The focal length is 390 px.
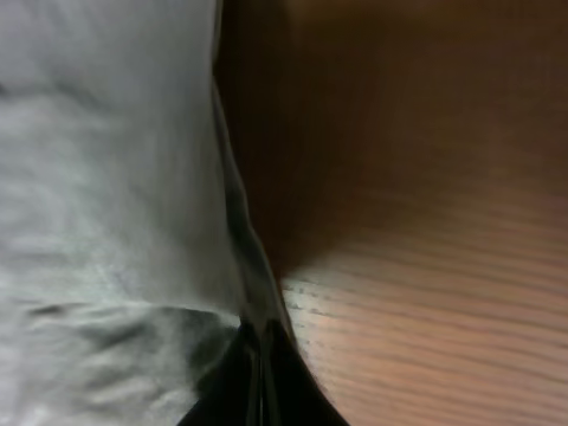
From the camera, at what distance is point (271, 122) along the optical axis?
3.68 inches

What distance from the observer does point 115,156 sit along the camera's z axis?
90mm

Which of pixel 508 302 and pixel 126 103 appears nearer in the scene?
pixel 126 103

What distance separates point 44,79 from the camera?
8.3cm

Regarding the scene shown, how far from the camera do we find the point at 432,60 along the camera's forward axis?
0.089 m

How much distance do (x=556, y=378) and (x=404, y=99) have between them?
10.0 centimetres

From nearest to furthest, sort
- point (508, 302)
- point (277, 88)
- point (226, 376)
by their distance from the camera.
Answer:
point (226, 376)
point (277, 88)
point (508, 302)

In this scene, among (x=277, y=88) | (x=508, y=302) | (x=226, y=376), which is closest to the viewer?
(x=226, y=376)

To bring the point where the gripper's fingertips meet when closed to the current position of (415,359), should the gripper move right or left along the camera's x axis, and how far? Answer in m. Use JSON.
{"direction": "right", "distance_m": 0.047}

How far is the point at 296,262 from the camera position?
0.357 ft

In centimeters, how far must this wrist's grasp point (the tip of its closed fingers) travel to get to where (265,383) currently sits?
2.9

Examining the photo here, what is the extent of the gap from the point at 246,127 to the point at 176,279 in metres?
0.044

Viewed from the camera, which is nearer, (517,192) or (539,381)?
(517,192)

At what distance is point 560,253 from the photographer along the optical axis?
107mm

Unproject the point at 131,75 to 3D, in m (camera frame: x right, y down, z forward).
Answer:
(-0.033, -0.030, 0.081)

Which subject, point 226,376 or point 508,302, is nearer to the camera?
point 226,376

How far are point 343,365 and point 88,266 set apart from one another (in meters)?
0.083

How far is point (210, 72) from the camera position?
8.3 cm

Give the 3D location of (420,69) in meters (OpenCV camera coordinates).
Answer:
(0.031, -0.033, 0.090)

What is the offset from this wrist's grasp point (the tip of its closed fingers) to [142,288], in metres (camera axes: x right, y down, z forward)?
(-0.032, -0.014, 0.008)

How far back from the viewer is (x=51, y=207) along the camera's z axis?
9.6 cm

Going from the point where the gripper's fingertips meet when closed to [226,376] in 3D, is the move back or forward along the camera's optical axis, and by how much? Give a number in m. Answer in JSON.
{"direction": "back", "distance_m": 0.029}

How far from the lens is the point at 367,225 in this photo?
10.5cm

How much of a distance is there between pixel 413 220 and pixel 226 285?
0.173 ft

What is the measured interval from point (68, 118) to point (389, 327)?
0.342 ft

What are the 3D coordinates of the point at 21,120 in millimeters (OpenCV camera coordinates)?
(-63, -22, 87)
